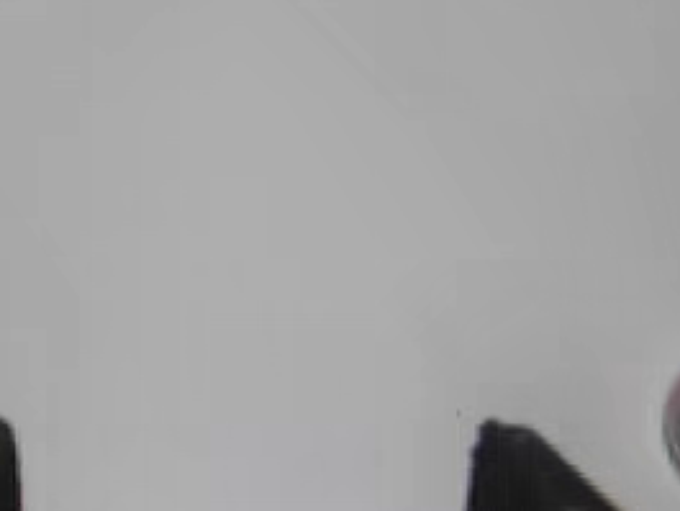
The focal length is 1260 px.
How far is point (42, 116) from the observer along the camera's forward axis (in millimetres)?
479

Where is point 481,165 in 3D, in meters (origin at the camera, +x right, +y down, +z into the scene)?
(0.052, -0.034, 0.475)

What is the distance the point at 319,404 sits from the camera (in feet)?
1.424

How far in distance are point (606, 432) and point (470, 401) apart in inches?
1.75

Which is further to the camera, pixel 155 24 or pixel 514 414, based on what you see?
pixel 155 24

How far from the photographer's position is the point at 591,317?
450 mm

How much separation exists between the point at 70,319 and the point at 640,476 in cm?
19.8

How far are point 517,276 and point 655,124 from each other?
8.3 cm

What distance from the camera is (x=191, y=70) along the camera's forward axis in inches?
19.28

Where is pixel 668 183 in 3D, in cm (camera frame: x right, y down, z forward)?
(11.8, -2.7, 47.3)

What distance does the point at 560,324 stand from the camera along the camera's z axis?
0.449 m

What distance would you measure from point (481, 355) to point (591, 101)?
0.370 feet

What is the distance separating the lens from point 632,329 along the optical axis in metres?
0.449

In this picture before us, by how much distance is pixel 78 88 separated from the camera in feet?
1.591

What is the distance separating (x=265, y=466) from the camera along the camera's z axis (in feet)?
1.393

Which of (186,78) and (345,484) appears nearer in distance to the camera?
(345,484)

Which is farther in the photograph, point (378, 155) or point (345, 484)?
point (378, 155)

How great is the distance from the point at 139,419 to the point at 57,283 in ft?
0.197

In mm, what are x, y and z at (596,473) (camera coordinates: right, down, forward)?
(82, 70, 427)

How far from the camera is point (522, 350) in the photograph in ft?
1.457

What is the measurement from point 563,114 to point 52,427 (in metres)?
0.221
